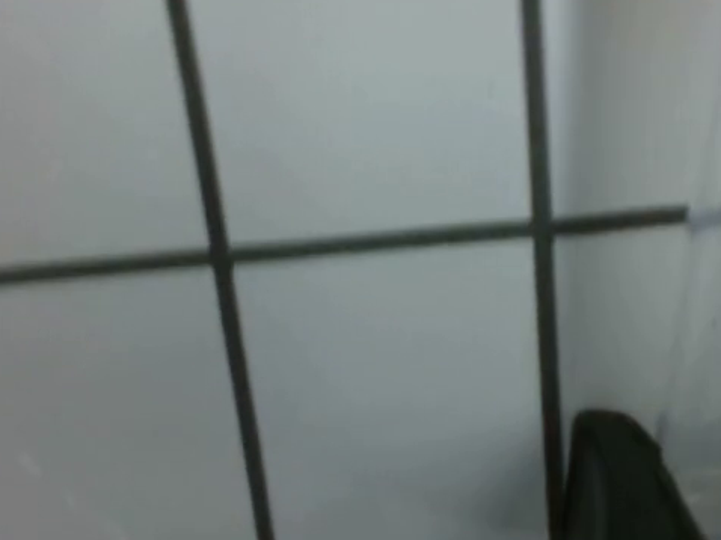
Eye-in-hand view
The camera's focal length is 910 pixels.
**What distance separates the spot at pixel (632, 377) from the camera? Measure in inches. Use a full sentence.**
The distance between the lens and the spot at pixel (632, 377) is 4.7 inches.

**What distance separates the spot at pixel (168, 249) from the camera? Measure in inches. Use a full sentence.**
The distance between the lens and the spot at pixel (168, 249) is 4.6 inches.

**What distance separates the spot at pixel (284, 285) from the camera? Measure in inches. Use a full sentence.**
The distance between the lens and the spot at pixel (284, 285) is 4.7 inches.

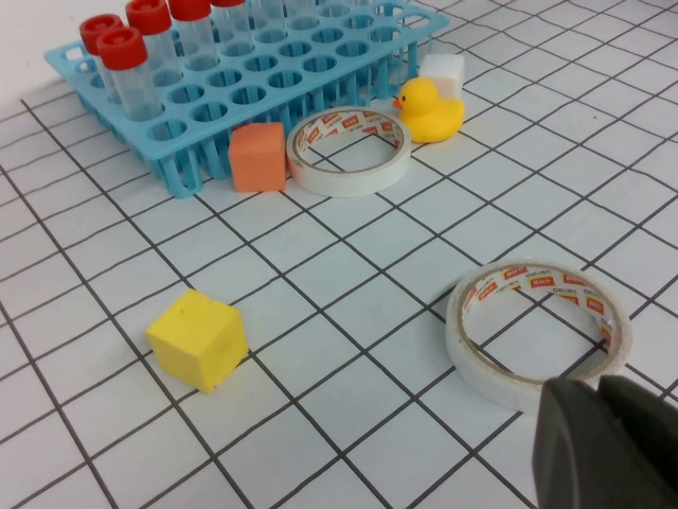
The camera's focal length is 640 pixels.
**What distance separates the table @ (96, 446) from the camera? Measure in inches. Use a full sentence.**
The distance between the lens and the table @ (96, 446) is 12.5 inches.

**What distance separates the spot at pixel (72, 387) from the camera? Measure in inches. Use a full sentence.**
The distance between the lens and the spot at pixel (72, 387) is 13.5 inches.

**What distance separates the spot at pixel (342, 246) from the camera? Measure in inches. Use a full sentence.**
The distance between the lens and the spot at pixel (342, 246) is 16.3 inches.

